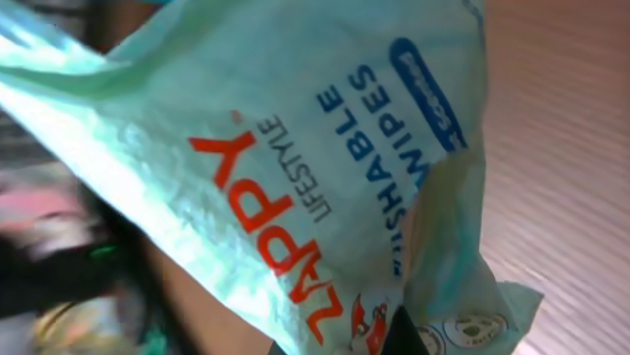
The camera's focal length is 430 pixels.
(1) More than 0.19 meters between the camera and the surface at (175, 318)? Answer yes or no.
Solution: Yes.
